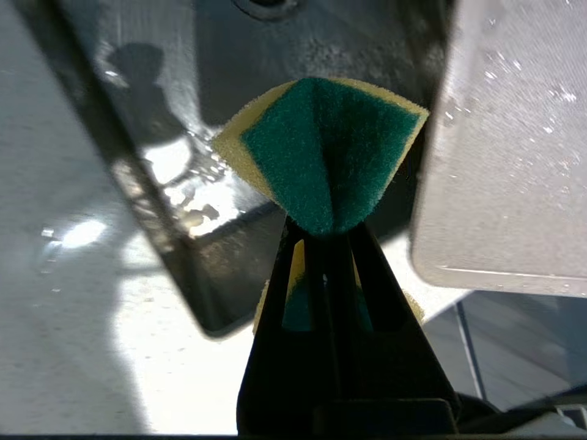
* **closest to lens, the point at (18, 183) or the steel sink basin at pixel (240, 36):** the point at (18, 183)
* **viewer distance to the point at (151, 404):** 30.9 centimeters
* **the point at (141, 263) observed depth:** 28.7 centimeters
* **the steel sink basin at pixel (240, 36) distance from the point at (141, 263):** 33.3 centimeters
